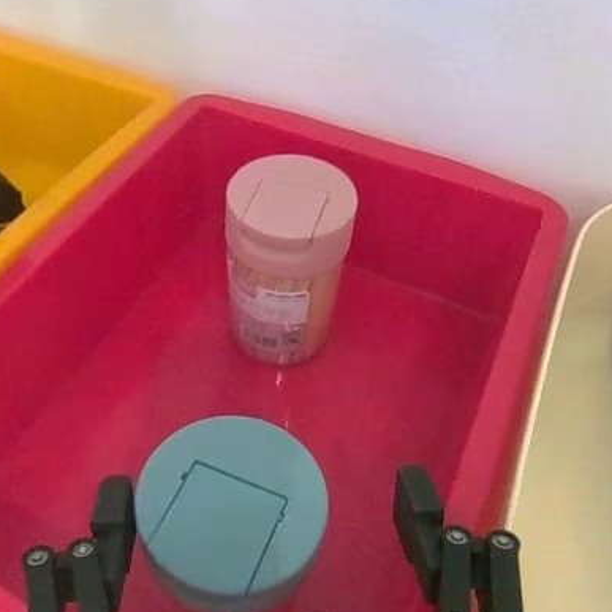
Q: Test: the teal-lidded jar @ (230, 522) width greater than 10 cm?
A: No.
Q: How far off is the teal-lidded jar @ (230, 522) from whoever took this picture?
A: 15.4 cm.
